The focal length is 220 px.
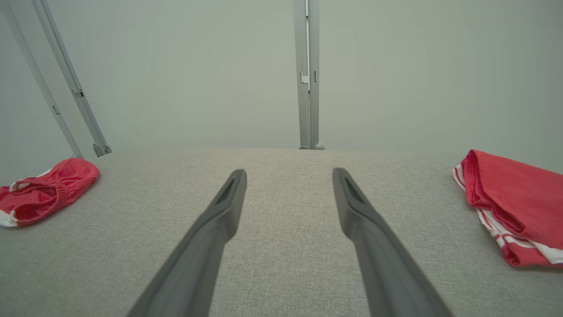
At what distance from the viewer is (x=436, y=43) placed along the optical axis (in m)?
0.605

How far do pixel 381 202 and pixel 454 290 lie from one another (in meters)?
0.129

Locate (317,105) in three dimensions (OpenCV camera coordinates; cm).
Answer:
(12.8, -18.4, 76.6)

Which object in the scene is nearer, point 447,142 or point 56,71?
point 447,142

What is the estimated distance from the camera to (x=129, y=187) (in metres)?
0.404

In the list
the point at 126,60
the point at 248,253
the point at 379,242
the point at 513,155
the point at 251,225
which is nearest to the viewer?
the point at 379,242

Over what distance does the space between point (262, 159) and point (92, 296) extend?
0.329m

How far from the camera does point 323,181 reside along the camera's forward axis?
0.366 m

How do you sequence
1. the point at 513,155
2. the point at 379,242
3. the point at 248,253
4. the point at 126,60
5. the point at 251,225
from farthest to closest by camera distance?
the point at 126,60
the point at 513,155
the point at 251,225
the point at 248,253
the point at 379,242

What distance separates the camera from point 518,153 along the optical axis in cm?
67.5

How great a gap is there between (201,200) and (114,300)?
6.21 inches

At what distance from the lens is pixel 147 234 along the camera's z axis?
0.960 ft

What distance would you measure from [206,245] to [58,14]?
1.282m

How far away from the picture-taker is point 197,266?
0.203 feet

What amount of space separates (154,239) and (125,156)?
1.233 ft

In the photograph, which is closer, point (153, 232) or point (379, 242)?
point (379, 242)

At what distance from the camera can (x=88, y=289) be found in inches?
9.22

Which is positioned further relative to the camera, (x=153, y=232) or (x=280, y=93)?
(x=280, y=93)

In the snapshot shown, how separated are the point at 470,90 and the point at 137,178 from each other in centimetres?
91.7

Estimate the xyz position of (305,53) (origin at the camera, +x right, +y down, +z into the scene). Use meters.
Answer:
(0.079, -0.335, 0.698)

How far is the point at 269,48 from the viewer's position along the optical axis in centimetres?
70.9

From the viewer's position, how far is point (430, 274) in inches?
8.36

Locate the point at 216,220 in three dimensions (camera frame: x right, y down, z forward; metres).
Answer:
(-0.023, 0.023, 0.078)
